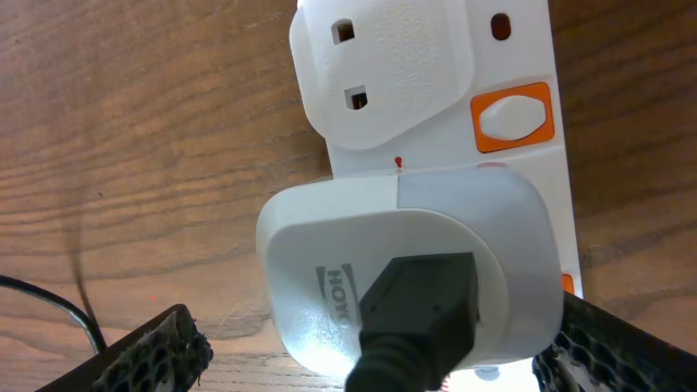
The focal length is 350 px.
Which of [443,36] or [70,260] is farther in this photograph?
[70,260]

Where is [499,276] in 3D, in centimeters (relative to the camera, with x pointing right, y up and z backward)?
(3.0, -1.6, -6.8)

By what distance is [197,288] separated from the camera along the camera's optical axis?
16.8 centimetres

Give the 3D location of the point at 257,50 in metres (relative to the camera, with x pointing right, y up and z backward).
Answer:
(-0.034, 0.055, -0.136)

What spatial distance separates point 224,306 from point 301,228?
106mm

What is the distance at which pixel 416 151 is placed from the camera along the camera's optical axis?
3.91 inches

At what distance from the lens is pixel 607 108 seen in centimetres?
10.8

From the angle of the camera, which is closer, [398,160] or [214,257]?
[398,160]

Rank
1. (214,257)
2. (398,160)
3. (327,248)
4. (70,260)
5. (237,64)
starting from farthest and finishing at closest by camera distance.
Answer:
(70,260) → (214,257) → (237,64) → (398,160) → (327,248)

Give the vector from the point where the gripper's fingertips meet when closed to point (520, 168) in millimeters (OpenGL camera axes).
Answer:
(48, 42, -1)

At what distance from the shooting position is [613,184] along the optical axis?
112mm

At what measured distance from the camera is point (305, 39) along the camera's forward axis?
0.326 ft

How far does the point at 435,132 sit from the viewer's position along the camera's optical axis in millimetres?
96

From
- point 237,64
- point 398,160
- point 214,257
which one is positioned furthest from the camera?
point 214,257

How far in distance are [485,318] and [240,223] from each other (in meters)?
0.112

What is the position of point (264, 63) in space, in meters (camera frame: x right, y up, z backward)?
(-0.031, 0.050, -0.136)

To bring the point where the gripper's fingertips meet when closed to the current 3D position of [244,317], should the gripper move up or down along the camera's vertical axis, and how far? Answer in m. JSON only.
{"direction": "down", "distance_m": 0.022}

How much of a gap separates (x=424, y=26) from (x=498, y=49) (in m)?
0.020

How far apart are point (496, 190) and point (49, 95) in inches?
8.14

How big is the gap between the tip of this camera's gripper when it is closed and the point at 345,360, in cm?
1.0

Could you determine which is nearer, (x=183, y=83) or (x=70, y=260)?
(x=183, y=83)

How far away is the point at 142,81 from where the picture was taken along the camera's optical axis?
154 millimetres

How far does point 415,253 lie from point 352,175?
42 millimetres

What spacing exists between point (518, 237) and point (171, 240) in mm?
153

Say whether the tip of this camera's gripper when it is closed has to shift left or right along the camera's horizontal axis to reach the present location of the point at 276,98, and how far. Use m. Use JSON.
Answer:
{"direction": "left", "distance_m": 0.027}

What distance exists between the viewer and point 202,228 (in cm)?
16.0

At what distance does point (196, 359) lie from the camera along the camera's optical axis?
0.091m
